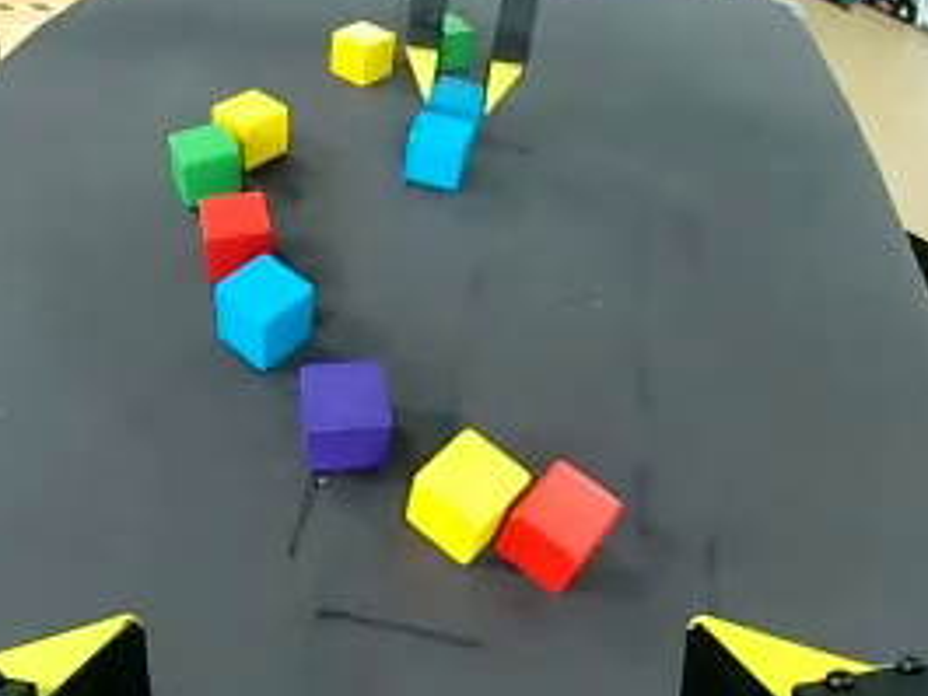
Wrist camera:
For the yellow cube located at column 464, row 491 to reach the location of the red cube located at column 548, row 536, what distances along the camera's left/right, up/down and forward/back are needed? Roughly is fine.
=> 3 centimeters right; 1 centimeter down; 1 centimeter back
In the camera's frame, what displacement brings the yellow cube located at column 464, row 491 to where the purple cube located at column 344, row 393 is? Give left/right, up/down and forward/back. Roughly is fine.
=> 4 centimeters left; 3 centimeters up; 2 centimeters forward
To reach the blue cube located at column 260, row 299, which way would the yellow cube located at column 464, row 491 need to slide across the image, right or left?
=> Left
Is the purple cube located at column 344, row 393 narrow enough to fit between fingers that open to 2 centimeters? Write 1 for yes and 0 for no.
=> 0
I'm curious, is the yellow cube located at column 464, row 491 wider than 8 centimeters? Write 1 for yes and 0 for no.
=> 0
